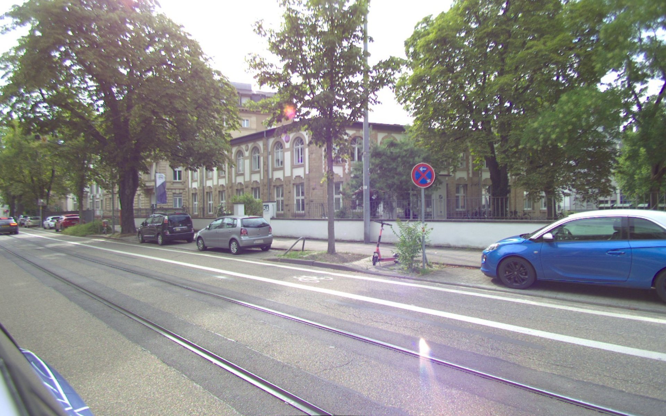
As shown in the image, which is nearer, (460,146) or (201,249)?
(201,249)

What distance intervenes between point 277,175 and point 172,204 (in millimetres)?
25292

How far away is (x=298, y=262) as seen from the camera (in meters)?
10.5

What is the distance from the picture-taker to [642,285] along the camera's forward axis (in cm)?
551

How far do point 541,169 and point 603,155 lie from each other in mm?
2443

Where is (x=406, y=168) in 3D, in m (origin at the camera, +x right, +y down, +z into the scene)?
(4.50, -2.17, 19.94)

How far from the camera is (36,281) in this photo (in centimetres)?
790

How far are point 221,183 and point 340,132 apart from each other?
84.9 ft

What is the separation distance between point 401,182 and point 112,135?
17576 millimetres

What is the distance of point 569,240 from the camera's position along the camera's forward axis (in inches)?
240

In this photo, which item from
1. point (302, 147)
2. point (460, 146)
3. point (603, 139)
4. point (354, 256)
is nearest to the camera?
point (354, 256)

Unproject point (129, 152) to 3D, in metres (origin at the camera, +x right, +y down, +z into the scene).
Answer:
(-12.48, -3.34, 21.81)

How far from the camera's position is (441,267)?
9.13m

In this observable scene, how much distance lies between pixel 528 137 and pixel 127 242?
2245 cm

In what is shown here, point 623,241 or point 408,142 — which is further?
point 408,142

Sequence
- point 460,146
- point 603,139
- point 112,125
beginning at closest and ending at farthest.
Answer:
point 603,139, point 460,146, point 112,125

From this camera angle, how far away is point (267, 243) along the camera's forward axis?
1344 cm

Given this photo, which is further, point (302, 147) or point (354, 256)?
point (302, 147)

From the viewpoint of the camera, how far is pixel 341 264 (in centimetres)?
971

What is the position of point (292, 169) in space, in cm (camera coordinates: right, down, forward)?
(-276, -284, 2706)

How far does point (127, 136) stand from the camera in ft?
76.8

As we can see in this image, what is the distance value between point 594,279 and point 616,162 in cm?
1386

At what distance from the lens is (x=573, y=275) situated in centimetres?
608
